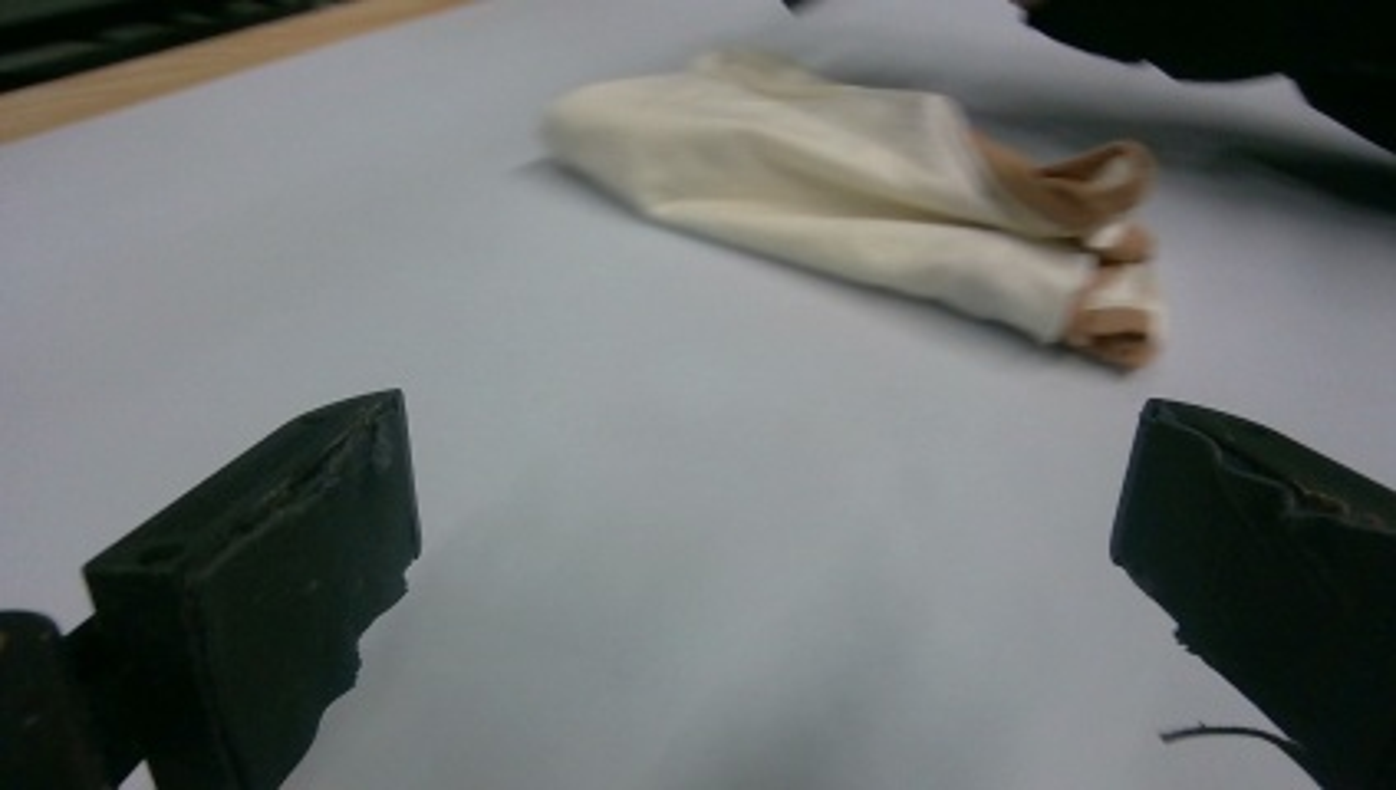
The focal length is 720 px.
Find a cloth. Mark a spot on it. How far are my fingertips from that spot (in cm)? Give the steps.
Where the fingertips would meet: at (759, 443), depth ≈ 11.4 cm
Cloth: at (857, 199), depth ≈ 26.9 cm
Ahead = object depth − fingertip depth = 26.9 − 11.4 = 15.5 cm
Right of the fingertips ≈ 5.0 cm
Down from the fingertips ≈ -8.2 cm
Straight-line distance = √(ahead² + right² + down²) = √(15.5² + 5.0² + (-8.2)²) = 18.2 cm
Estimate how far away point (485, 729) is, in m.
0.145
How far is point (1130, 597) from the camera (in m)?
0.175
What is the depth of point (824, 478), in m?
0.193
